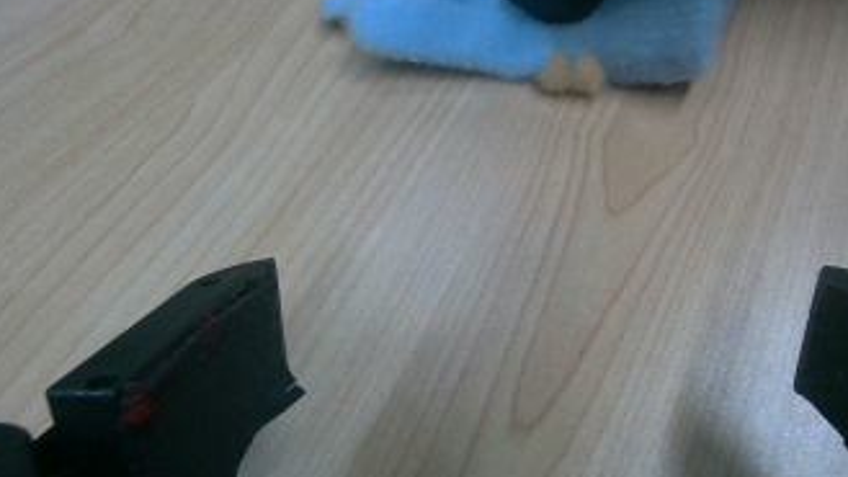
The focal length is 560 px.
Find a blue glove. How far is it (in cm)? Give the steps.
Position in the image: (431, 16)
Edges: (346, 25), (722, 25)
Apparent size = 722 − 346 = 376 px
Actual size ≈ 11.0 cm
Distance = focal length × actual size / apparent size = 560 × 11.0 / 376 = 16.4 cm
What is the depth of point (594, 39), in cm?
15.9
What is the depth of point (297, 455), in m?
0.113
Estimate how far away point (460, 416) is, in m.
0.115
